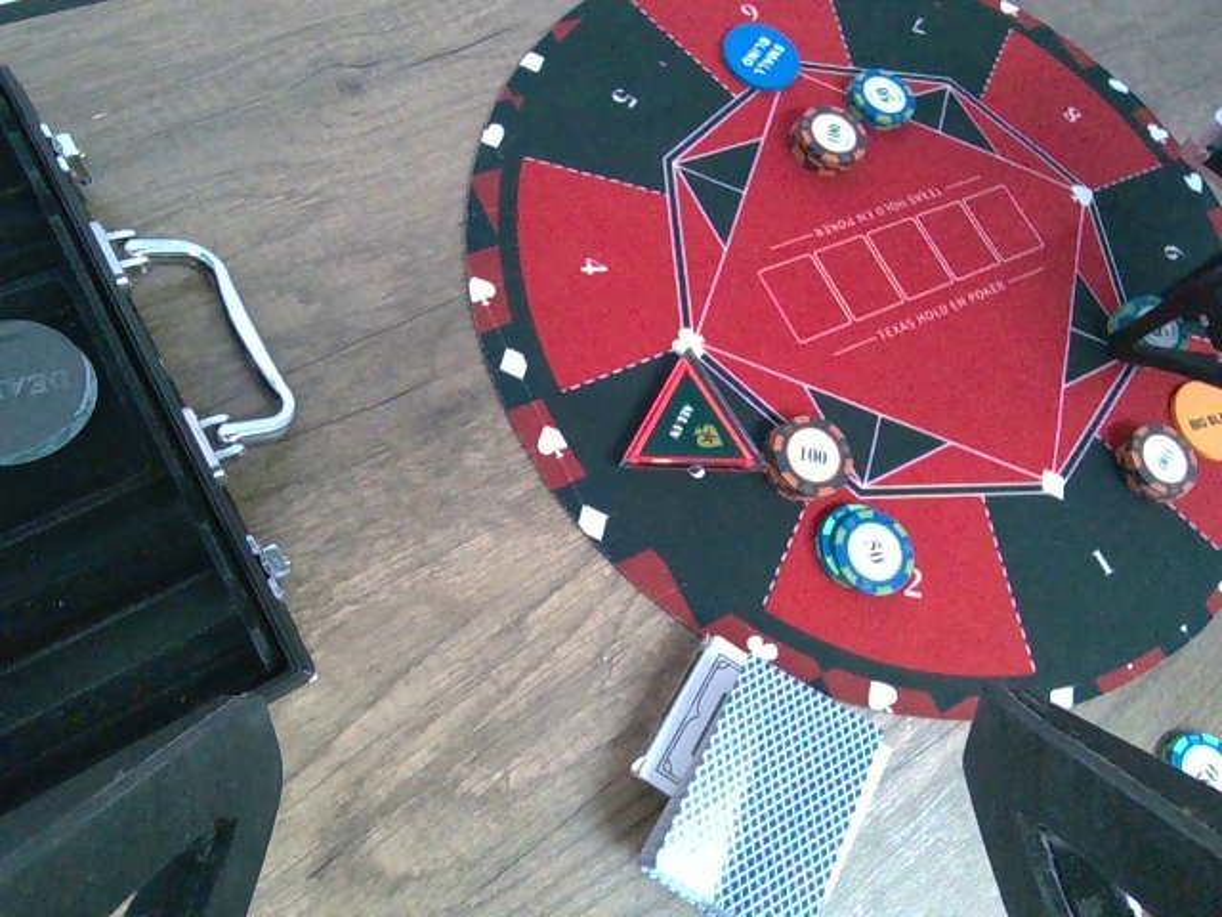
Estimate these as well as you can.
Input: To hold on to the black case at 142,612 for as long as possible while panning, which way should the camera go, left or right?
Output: left
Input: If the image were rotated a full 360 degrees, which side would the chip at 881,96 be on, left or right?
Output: right
